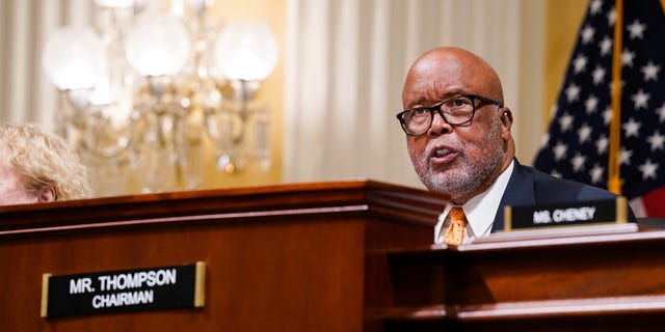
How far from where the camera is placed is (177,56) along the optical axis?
1351 cm

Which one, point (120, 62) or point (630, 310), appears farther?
point (120, 62)

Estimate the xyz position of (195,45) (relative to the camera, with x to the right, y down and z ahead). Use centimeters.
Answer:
(-65, -58, 1451)

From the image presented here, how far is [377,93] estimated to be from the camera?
13864 millimetres

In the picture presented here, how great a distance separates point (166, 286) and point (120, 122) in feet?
30.3

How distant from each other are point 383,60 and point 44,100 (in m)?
1.84

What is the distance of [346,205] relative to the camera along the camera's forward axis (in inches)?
208

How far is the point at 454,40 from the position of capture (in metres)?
13.7

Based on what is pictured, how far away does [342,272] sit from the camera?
5.25m

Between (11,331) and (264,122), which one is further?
(264,122)

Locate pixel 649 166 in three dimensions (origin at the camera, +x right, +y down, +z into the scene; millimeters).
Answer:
(1289, 2, 12382)

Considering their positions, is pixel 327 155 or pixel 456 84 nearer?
pixel 456 84

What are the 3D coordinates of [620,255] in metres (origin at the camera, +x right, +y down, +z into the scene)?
(0.49, 0.15, 5.19)

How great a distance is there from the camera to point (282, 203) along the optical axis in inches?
212

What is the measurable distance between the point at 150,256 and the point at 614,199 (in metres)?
0.92

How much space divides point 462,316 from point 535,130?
26.9 feet

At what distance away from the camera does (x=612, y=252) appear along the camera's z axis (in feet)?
17.1

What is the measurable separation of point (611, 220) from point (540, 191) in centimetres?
277

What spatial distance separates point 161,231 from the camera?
563cm

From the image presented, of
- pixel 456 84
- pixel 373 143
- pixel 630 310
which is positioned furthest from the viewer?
pixel 373 143

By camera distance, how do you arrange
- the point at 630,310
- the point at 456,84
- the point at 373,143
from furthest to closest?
the point at 373,143 → the point at 456,84 → the point at 630,310

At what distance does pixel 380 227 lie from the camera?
532cm

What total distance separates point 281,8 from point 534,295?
31.3ft
